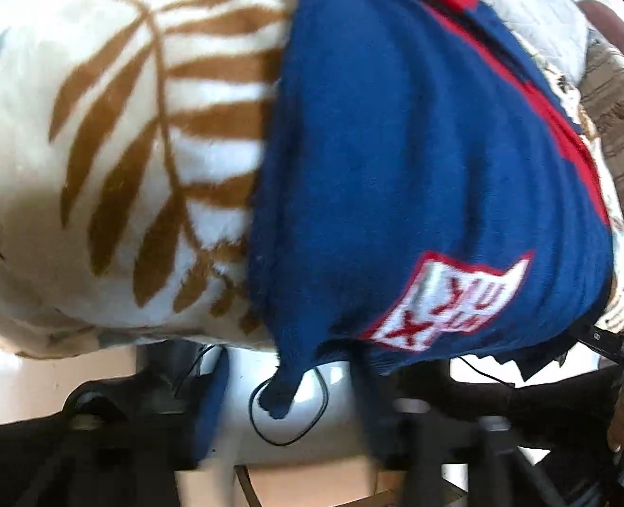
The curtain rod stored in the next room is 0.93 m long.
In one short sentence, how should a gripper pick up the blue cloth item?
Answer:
Pinch a loose fold or the dangling corner gently and lift slowly so it doesn't snag.
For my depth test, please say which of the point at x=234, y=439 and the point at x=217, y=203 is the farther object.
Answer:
The point at x=234, y=439.
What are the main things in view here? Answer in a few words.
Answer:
Patterned fabric, blue garment, black gripper fingers, dark cable
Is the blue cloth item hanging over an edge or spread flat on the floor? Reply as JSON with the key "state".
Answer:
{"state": "hanging over an edge"}
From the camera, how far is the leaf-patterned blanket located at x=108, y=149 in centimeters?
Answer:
Roughly 6.2cm.
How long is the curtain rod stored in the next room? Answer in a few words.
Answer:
0.93 m
